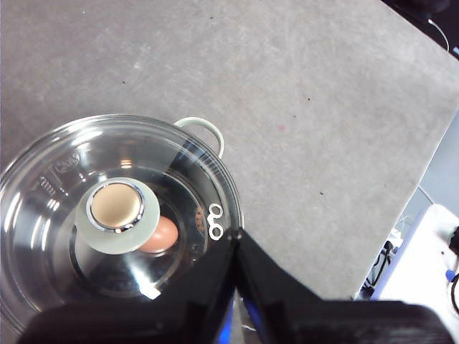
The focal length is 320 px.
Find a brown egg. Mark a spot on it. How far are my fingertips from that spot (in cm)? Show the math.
Where the fingertips would meet: at (234, 238), depth ≈ 13.3 cm
Brown egg: at (165, 236), depth ≈ 35.1 cm
Forward = object depth − fingertip depth = 35.1 − 13.3 = 21.8 cm
Right of the fingertips ≈ -7.5 cm
Down from the fingertips ≈ 4.3 cm
Distance = √(forward² + right² + down²) = √(21.8² + (-7.5)² + 4.3²) = 23.5 cm
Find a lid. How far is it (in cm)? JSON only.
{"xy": [109, 184], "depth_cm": 27.7}
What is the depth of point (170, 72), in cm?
56.1
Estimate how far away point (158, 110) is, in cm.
52.9
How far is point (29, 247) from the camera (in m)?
0.32
